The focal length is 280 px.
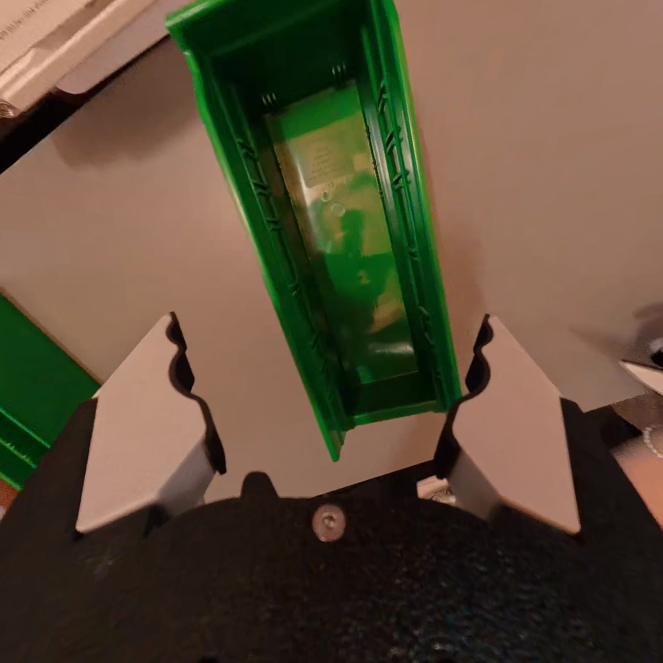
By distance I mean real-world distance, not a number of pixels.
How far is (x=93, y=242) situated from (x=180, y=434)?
0.379m

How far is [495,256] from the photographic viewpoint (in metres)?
0.309

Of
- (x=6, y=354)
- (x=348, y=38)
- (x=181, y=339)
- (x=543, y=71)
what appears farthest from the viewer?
(x=6, y=354)

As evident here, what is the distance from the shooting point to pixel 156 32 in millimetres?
250

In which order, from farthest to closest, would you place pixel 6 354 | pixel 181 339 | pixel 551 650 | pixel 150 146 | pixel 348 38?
pixel 6 354 > pixel 150 146 > pixel 348 38 > pixel 181 339 > pixel 551 650

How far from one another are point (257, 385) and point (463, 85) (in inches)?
15.81

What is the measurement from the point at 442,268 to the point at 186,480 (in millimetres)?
319

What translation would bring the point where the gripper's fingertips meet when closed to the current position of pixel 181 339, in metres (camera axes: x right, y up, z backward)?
(-0.063, -0.018, 0.037)

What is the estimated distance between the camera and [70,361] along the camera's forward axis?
38.9cm

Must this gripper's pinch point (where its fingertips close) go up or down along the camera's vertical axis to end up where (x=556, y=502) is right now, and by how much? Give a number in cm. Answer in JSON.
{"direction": "down", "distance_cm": 4.9}

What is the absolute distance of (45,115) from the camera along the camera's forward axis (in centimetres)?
28.5

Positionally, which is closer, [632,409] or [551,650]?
[551,650]

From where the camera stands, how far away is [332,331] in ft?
0.896

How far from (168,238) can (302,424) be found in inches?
11.82

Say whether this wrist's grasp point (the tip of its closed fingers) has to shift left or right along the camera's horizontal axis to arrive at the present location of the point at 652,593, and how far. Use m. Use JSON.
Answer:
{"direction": "right", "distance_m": 0.052}

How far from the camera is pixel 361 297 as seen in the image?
259mm

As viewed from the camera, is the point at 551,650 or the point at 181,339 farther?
the point at 181,339

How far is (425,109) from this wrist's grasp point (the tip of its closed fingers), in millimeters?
242

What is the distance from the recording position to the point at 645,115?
0.837 feet

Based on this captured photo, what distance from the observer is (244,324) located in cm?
35.8

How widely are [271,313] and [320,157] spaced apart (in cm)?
18.5

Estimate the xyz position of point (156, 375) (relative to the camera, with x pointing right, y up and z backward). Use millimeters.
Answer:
(-55, -14, -87)

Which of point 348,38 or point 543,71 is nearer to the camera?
point 348,38

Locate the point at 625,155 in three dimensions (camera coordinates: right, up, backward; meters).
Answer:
(0.283, 0.169, -0.267)

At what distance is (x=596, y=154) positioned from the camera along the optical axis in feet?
0.880

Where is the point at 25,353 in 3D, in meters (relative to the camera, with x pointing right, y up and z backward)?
(-0.382, -0.028, -0.347)

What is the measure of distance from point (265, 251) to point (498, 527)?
166mm
